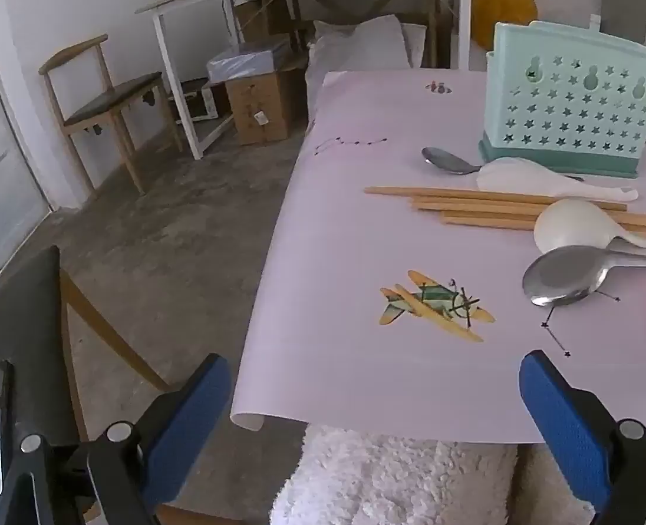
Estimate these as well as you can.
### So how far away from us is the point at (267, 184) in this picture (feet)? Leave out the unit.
4.1

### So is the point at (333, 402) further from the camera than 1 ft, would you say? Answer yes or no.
No.

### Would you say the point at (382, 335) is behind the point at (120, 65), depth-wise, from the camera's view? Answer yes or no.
No.

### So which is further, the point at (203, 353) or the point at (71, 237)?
point at (71, 237)

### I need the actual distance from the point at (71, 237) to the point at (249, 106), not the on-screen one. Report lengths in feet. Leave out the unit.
3.1

